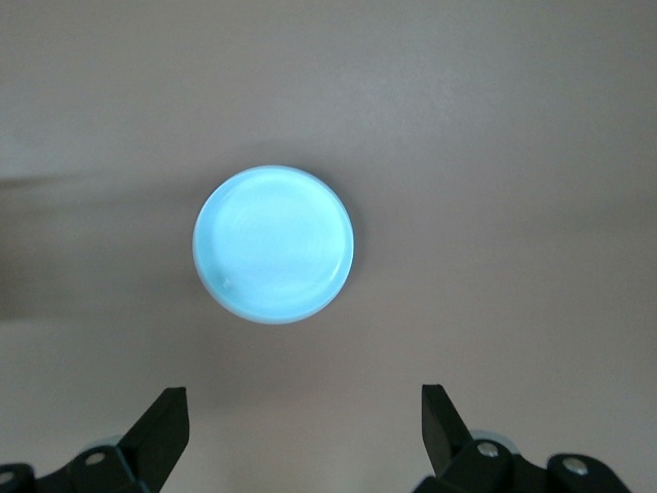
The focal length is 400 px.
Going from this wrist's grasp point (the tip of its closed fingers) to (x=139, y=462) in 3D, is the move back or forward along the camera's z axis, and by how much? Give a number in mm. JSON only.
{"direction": "back", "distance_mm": 50}

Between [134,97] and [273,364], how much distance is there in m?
0.359

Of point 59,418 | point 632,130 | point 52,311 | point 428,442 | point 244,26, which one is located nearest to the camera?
point 428,442

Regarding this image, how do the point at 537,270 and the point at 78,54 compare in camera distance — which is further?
the point at 537,270

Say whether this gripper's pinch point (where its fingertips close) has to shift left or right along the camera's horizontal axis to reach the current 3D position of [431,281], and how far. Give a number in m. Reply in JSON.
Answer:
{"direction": "right", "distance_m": 0.137}

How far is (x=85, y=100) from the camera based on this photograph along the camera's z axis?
43.3cm

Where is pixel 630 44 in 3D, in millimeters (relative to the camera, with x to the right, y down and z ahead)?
(331, -225, 436)

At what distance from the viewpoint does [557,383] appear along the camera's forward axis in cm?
53.9

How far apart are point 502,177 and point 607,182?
0.129m

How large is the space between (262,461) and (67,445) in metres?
0.268

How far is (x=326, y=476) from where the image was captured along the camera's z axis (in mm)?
566

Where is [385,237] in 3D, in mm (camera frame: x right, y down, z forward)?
(66, -13, 483)

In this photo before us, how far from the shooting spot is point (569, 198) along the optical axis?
1.564 feet

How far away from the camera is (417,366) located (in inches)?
20.72

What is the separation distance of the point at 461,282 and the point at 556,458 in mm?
414

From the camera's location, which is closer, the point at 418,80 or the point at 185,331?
the point at 418,80

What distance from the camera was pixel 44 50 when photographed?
0.421 m

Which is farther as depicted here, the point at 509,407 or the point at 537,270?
the point at 509,407

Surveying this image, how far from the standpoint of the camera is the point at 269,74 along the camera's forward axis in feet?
1.420

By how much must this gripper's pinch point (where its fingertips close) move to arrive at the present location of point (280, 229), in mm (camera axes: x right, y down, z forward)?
(-49, -82, 312)

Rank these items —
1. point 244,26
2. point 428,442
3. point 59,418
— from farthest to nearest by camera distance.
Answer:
point 59,418
point 244,26
point 428,442

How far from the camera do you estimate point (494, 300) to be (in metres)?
0.507

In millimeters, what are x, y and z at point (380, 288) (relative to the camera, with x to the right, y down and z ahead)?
(62, 50, 498)

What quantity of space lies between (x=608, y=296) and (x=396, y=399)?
0.306 meters

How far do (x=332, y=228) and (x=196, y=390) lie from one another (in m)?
0.284

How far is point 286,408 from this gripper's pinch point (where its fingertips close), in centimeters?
40.8

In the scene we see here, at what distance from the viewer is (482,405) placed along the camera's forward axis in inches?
21.42
